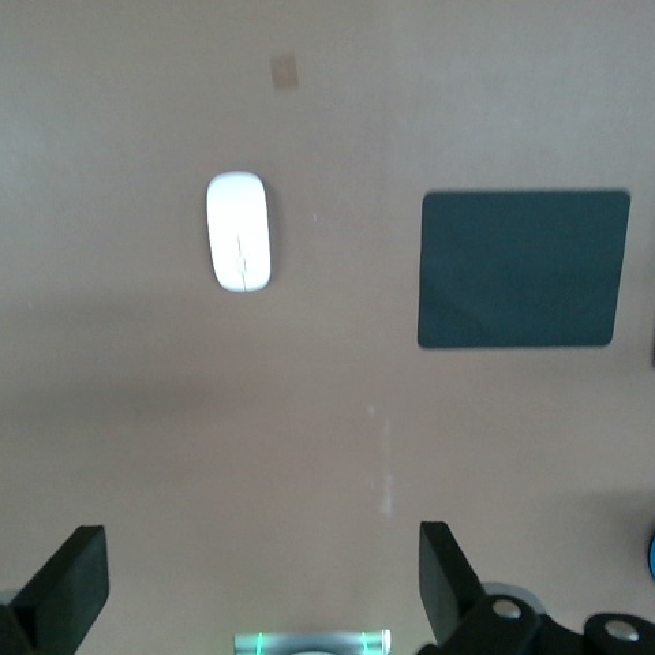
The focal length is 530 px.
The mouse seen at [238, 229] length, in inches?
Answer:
about 5 in
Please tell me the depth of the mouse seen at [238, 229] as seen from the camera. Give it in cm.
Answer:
about 52 cm
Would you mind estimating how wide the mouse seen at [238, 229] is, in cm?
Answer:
about 6 cm
